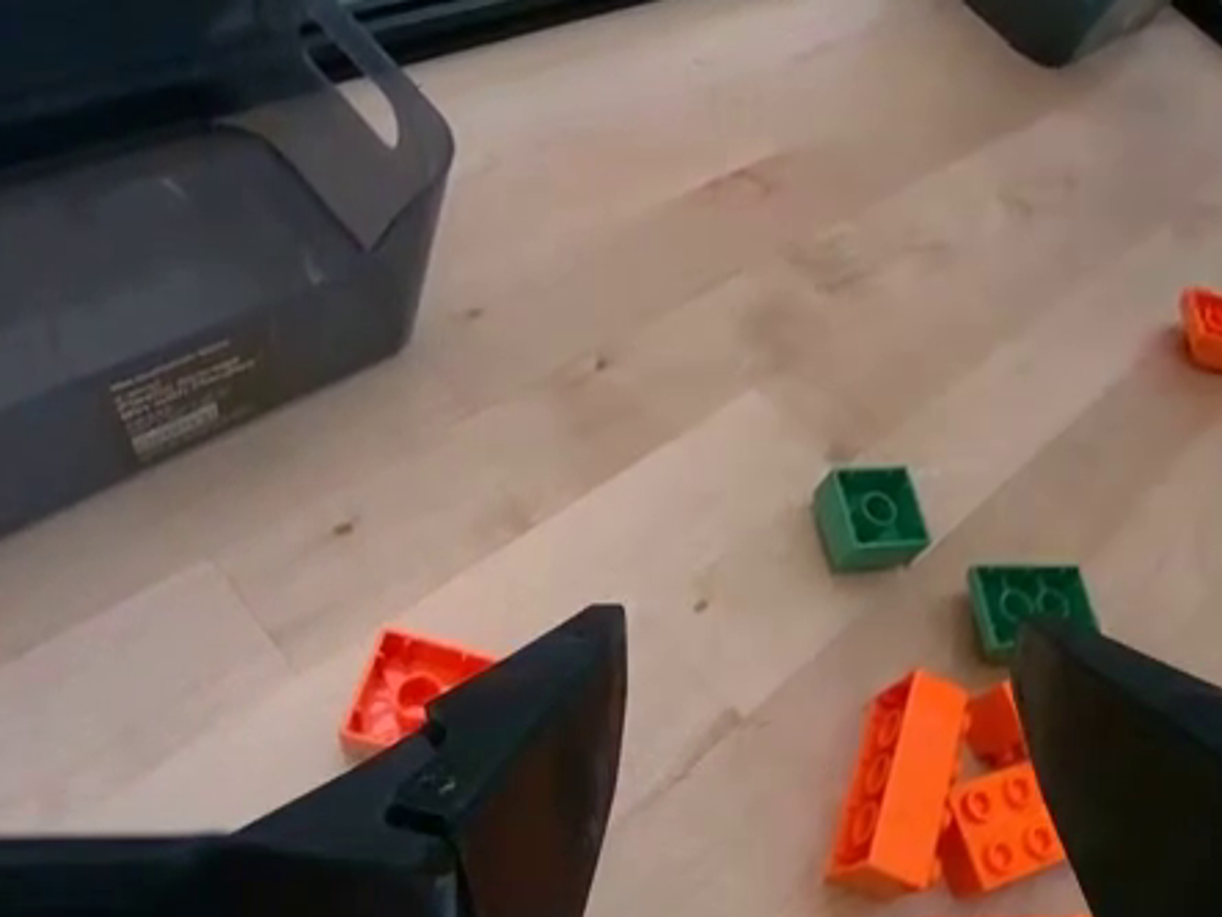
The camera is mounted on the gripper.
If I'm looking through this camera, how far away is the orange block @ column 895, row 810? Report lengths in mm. 263 millimeters.
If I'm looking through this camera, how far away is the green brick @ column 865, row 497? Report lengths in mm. 329 millimeters.
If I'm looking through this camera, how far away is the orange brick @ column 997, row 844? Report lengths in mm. 277 millimeters.
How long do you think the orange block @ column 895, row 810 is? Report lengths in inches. 2.7 inches.
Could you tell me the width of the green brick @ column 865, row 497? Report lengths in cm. 3.9 centimeters.
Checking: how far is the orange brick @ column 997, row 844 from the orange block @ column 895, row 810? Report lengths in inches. 1.6 inches.
